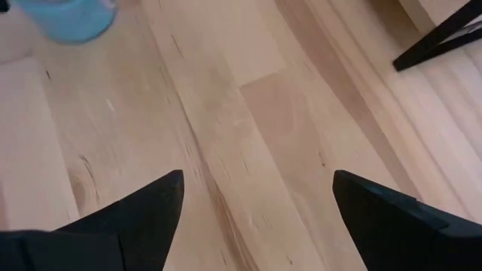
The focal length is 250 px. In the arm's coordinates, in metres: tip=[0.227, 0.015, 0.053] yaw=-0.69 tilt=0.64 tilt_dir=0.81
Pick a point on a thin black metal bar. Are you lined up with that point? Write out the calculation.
Thin black metal bar: at (431, 47)
Where the gripper would land if lowered vertically: (248, 189)
Offset right in the image ≈ 0.139 m
Offset up in the image ≈ 0.105 m
Image right, in the arm's axes = (cos(yaw), sin(yaw)) = (cos(-0.69), sin(-0.69)) = (0.771, -0.637)
Image up, in the arm's axes = (-sin(yaw), cos(yaw)) = (0.637, 0.771)
Move = offset right × image right + offset up × image up = 0.139 × (0.771, -0.637) + 0.105 × (0.637, 0.771) = (0.174, -0.008) m
New position = tip + move = (0.227, 0.015) + (0.174, -0.008) = (0.401, 0.007) m
Distance to move = √(0.174² + (-0.008)²) = 0.174 m
Lined up (within 0.02 m)? 0.174 ≥ 0.02, so no
